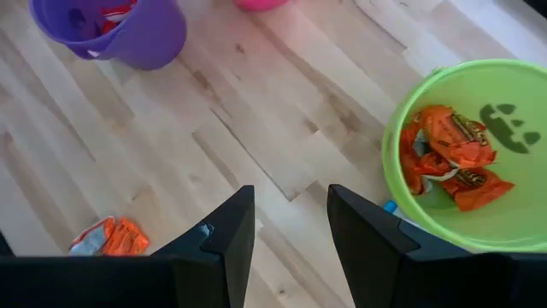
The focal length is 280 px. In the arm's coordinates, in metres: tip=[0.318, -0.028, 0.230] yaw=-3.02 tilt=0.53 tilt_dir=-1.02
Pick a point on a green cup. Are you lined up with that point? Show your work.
Green cup: pixel (513, 94)
Spot straight below the gripper: (327, 191)
Offset right in the picture ≈ 0.162 m
Offset up in the picture ≈ 0.083 m
Picture right, in the arm's axes = (cos(yaw), sin(yaw)) = (cos(-3.02), sin(-3.02)) = (-0.993, -0.121)
Picture up, in the arm's axes = (-sin(yaw), cos(yaw)) = (0.121, -0.993)
Move = offset right × picture right + offset up × picture up = 0.162 × (-0.993, -0.121) + 0.083 × (0.121, -0.993) = (-0.151, -0.102) m
New position = tip + move = (0.318, -0.028) + (-0.151, -0.102) = (0.167, -0.130) m
Distance to move = √((-0.151)² + (-0.102)²) = 0.182 m
Lined up (within 0.02 m)? 0.182 ≥ 0.02, so no
